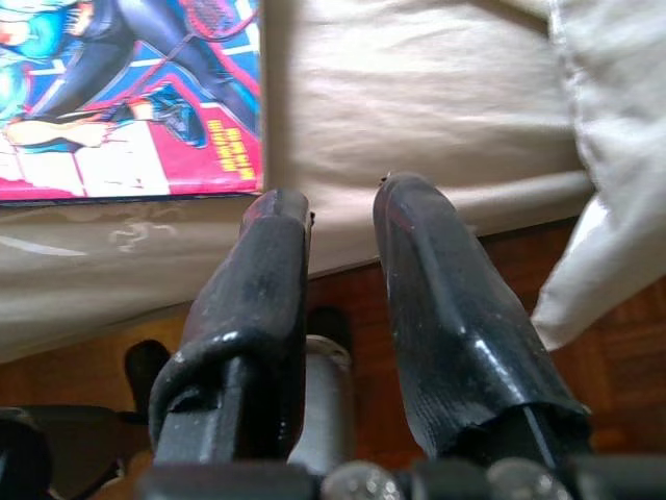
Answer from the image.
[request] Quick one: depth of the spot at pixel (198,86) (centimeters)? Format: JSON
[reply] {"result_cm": 22.2}
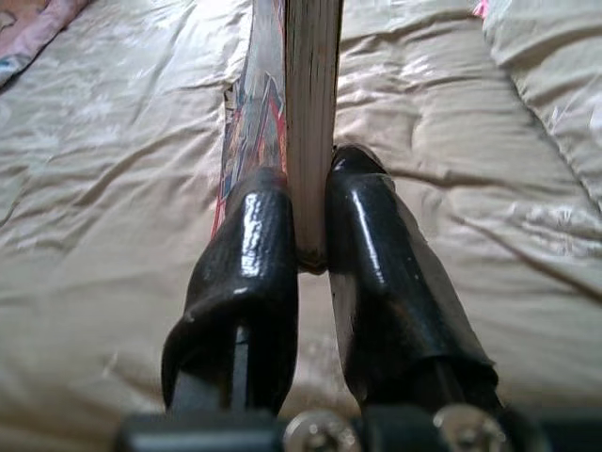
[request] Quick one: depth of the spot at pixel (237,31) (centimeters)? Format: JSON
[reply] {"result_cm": 76.2}
